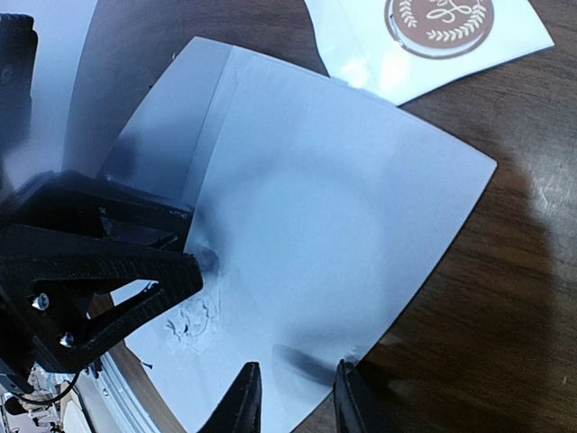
Does the end effector need a leftward or rightward shift to align with the white paper seen at (335, 198)? Right
In the direction the gripper is pointing, how far off is the white paper seen at (335, 198)? Report lengths in inches. A rough figure will do. 1 in
Is the gripper pointing at the round sticker seen at (434, 29) tightly enough, meaning within 2 in? (yes/no) No
How far do you have to raise or lower the gripper, in its own frame, to point straight at the white paper seen at (335, 198)? Report lengths in inches. A rough figure will do. 2 in up
Say the depth of the round sticker seen at (434, 29). Report lengths in inches. A rough figure will do. 3 in
